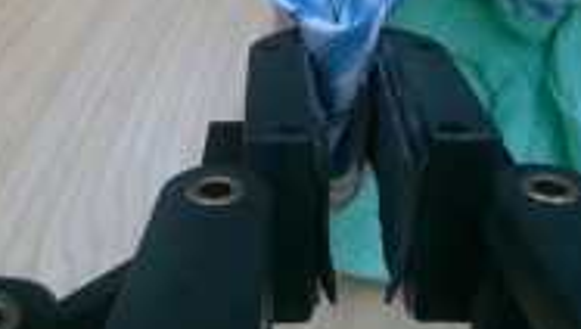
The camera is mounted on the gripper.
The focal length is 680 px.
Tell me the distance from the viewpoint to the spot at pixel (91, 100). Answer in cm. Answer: 18.9
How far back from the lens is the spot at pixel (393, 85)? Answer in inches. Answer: 3.7
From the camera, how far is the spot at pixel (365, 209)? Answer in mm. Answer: 155
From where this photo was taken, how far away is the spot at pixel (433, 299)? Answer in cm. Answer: 8.5
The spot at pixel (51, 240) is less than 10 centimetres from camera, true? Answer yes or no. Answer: no
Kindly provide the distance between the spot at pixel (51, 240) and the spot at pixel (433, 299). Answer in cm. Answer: 11.3
